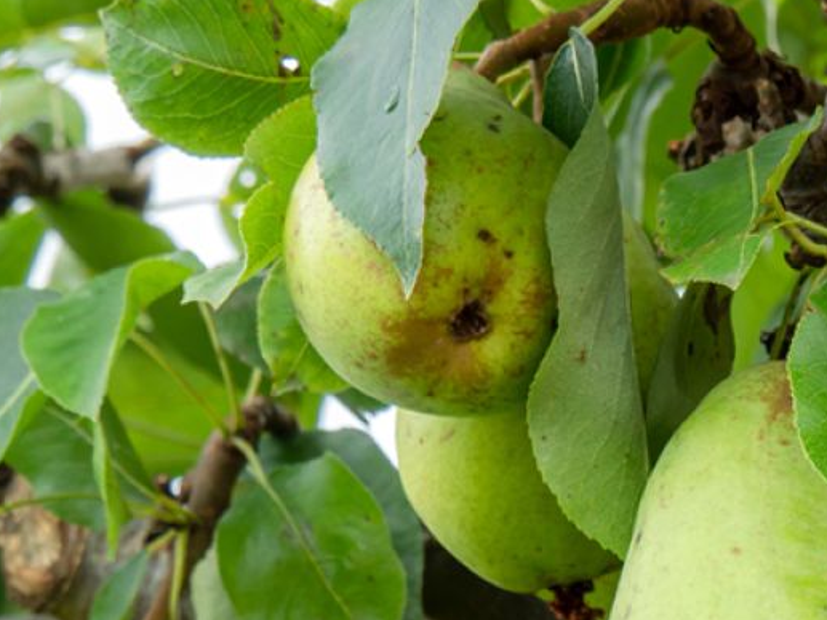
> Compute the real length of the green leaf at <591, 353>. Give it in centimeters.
about 8.1cm
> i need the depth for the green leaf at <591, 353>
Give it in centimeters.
about 57.1cm
